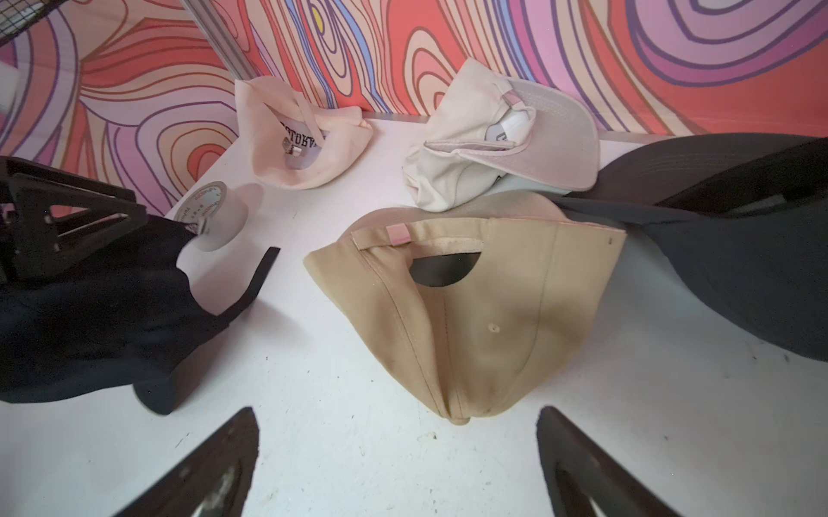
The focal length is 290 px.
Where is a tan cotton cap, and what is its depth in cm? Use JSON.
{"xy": [470, 341], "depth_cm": 23.7}
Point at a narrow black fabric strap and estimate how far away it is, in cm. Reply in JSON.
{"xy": [271, 253], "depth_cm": 40.5}
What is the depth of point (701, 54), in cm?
27.1
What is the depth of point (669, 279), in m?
0.24
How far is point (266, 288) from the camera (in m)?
0.38
